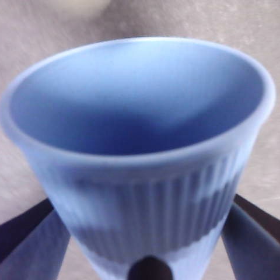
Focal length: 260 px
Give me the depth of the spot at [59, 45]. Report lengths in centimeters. Roughly 18.1 cm.
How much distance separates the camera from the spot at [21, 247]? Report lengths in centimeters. 9.3 cm from the camera.
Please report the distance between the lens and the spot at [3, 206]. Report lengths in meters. It's roughly 0.173 m from the lens.
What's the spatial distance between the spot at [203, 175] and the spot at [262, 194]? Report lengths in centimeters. Best guess: 28.2 cm.
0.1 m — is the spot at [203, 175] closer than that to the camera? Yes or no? Yes.
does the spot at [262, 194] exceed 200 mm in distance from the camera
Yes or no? Yes.
